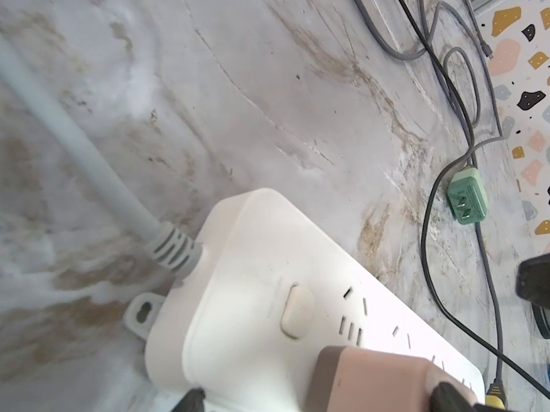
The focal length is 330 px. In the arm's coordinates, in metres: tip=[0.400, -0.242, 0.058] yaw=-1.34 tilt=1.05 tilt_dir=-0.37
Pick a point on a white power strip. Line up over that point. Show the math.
White power strip: pixel (218, 346)
Spot straight below the gripper: (280, 396)
Gap right in the image ≈ -0.023 m
Gap up in the image ≈ 0.015 m
Image right, in the arm's axes = (cos(yaw), sin(yaw)) = (cos(-1.34), sin(-1.34)) = (0.229, -0.973)
Image up, in the arm's axes = (-sin(yaw), cos(yaw)) = (0.973, 0.229)
Move = gap right × image right + gap up × image up = -0.023 × (0.229, -0.973) + 0.015 × (0.973, 0.229) = (0.009, 0.026) m
Target = tip + move = (0.400, -0.242) + (0.009, 0.026) = (0.409, -0.216) m
Distance to move = √(0.009² + 0.026²) = 0.028 m
Already lined up (within 0.02 m)? 0.028 ≥ 0.02, so no
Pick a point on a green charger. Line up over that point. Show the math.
Green charger: pixel (466, 194)
Spot straight below the gripper: (280, 396)
Gap right in the image ≈ 0.232 m
Gap up in the image ≈ 0.136 m
Image right, in the arm's axes = (cos(yaw), sin(yaw)) = (cos(-1.34), sin(-1.34)) = (0.229, -0.973)
Image up, in the arm's axes = (-sin(yaw), cos(yaw)) = (0.973, 0.229)
Move = gap right × image right + gap up × image up = 0.232 × (0.229, -0.973) + 0.136 × (0.973, 0.229) = (0.185, -0.195) m
Target = tip + move = (0.400, -0.242) + (0.185, -0.195) = (0.585, -0.437) m
Distance to move = √(0.185² + (-0.195)²) = 0.269 m
Already lined up (within 0.02 m)? 0.269 ≥ 0.02, so no
